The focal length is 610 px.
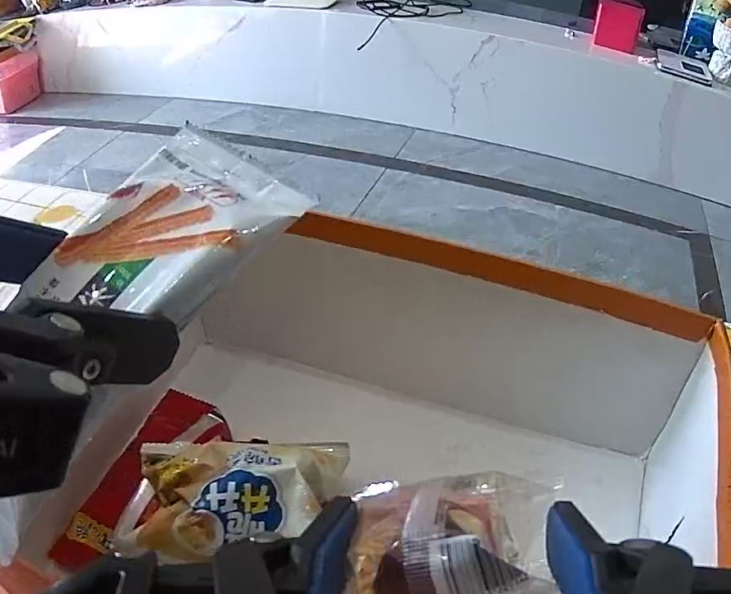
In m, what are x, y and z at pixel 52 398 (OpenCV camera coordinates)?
(-0.055, 0.016, 0.097)

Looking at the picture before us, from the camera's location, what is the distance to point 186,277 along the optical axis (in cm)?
15.7

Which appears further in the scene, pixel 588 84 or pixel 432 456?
pixel 588 84

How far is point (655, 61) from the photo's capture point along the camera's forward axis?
1.360 metres

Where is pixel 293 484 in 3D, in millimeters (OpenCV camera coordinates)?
(-30, 75, 241)

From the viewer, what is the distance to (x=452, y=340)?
314mm

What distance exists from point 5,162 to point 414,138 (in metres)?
1.164

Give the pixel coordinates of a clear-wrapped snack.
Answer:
(444, 559)

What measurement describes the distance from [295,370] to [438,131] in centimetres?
133.5

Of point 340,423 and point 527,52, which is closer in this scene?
point 340,423

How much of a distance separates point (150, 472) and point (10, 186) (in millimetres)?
467

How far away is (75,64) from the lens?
1.806 m

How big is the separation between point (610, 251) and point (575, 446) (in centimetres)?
98.0

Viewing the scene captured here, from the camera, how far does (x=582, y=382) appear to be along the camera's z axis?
11.74 inches

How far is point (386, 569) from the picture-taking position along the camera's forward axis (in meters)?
0.124

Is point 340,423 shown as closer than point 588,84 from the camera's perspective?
Yes

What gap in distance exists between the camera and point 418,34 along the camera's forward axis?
144.9 cm

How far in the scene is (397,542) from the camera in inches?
4.94

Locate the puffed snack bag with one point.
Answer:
(242, 497)
